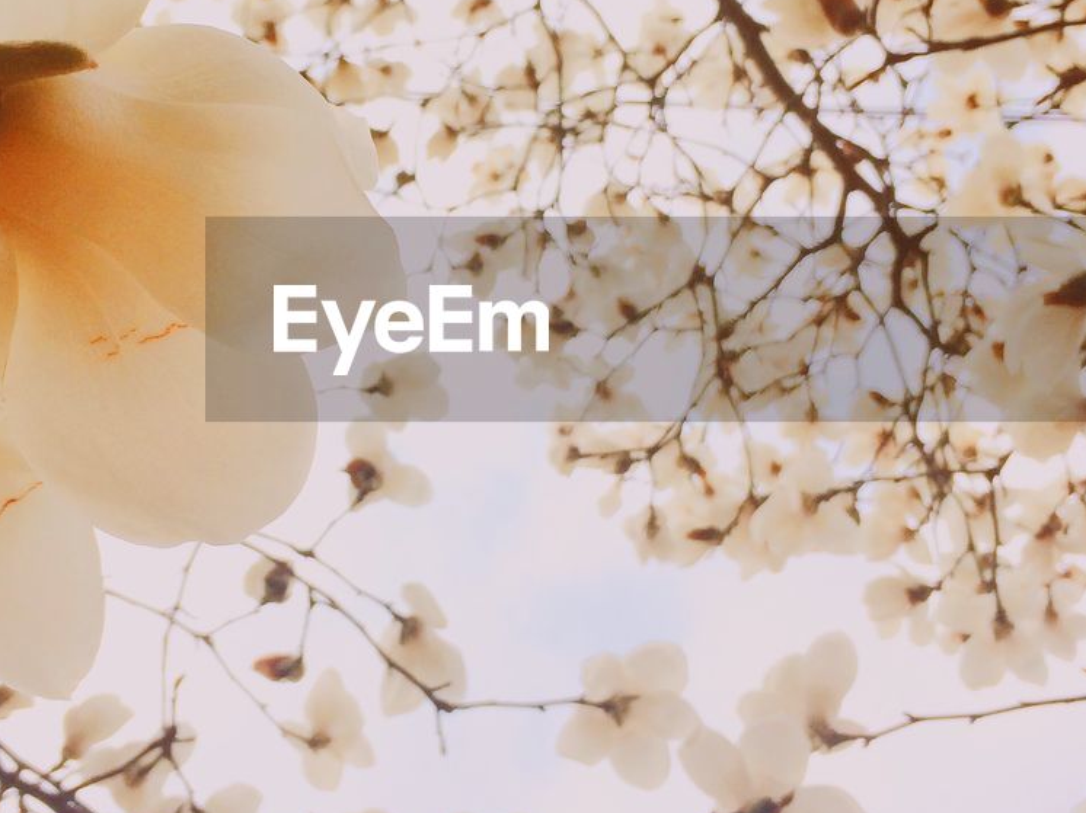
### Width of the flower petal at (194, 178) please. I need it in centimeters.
4.4 cm

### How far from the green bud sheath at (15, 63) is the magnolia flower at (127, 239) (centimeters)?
3.4 cm

